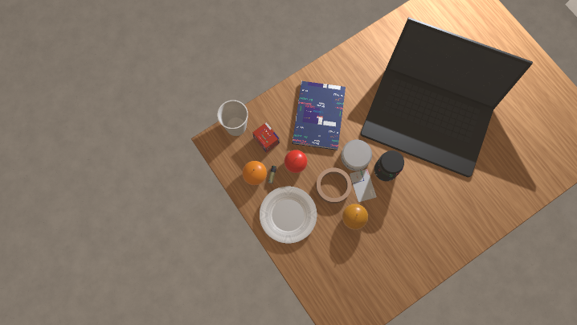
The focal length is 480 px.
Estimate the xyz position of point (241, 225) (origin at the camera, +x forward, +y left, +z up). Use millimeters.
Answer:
(2039, 200, -269)

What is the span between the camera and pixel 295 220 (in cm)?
134.0

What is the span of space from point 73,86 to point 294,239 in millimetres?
1447

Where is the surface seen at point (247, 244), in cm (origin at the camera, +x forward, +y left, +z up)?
(201.8, 17.4, -34.7)

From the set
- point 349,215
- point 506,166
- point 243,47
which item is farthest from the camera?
point 243,47

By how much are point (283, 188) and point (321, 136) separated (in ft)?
0.618

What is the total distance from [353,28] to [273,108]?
3.409ft

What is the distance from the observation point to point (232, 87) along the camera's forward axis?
2.205m

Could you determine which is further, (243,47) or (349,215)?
(243,47)

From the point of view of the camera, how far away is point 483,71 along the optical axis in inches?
52.06

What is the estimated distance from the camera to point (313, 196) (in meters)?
1.362

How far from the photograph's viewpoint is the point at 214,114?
7.116 feet

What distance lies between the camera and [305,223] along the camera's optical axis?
1.334 meters

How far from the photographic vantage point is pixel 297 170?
1.339 metres

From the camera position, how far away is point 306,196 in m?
1.347

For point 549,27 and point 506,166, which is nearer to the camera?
point 506,166

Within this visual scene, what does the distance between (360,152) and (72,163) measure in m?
1.370

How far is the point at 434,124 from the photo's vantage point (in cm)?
141.0

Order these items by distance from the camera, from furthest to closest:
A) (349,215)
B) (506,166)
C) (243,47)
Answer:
(243,47) > (506,166) > (349,215)

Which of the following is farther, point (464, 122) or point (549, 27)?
point (549, 27)

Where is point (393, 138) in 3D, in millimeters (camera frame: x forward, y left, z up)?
(1397, -303, 68)

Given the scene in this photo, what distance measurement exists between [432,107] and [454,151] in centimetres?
14.5

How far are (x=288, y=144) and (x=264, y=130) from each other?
3.40 inches
